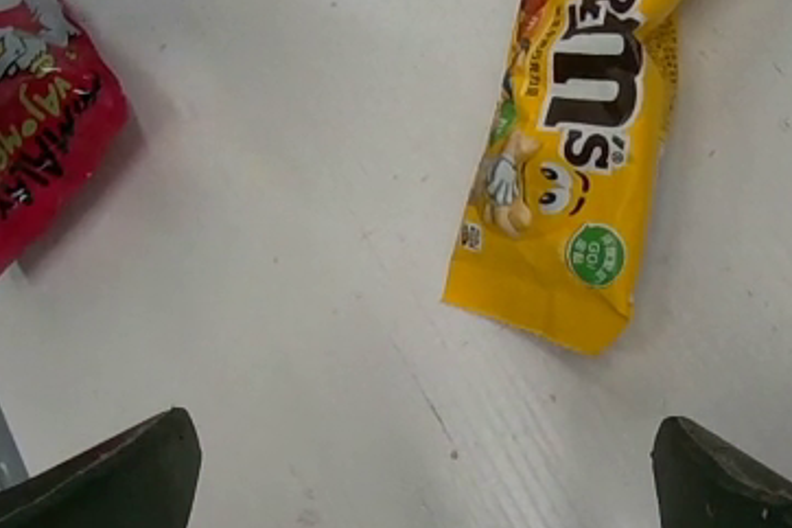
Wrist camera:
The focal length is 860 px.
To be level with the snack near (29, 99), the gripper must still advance 185 millimetres.
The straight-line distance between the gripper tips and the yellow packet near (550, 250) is 92 millimetres.
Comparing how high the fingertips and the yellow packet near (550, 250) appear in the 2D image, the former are lower.
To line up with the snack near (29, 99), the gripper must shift left.
